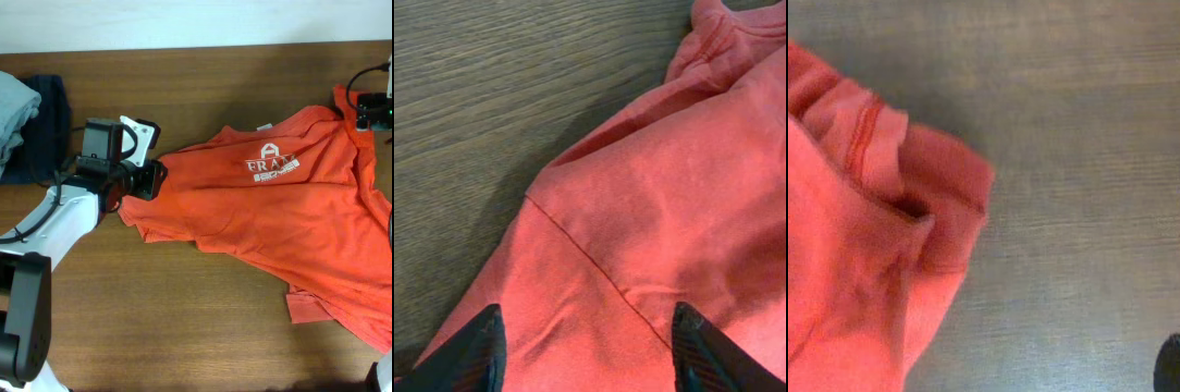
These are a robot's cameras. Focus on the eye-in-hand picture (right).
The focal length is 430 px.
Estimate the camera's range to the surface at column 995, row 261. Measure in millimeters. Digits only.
173
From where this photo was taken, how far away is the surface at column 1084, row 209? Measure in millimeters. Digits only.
181
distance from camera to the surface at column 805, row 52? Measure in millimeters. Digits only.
166
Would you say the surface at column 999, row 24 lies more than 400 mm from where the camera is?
No
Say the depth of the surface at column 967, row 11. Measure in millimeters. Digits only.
187
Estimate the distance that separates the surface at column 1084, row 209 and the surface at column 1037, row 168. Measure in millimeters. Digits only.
26
